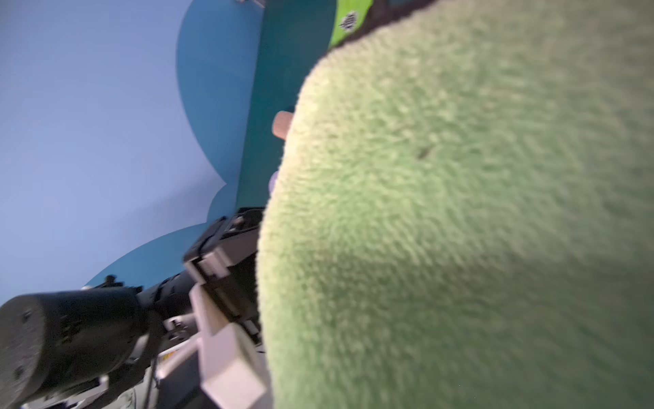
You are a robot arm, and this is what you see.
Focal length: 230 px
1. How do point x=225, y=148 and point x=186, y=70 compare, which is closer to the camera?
point x=186, y=70
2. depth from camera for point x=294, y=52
627 mm
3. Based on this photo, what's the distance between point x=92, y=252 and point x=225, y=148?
429 mm
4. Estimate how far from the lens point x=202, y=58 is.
676 mm
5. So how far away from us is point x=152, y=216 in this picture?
669 mm
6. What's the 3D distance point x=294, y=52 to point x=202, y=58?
282 mm
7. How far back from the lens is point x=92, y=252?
593 mm
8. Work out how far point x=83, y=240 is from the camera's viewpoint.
575 mm
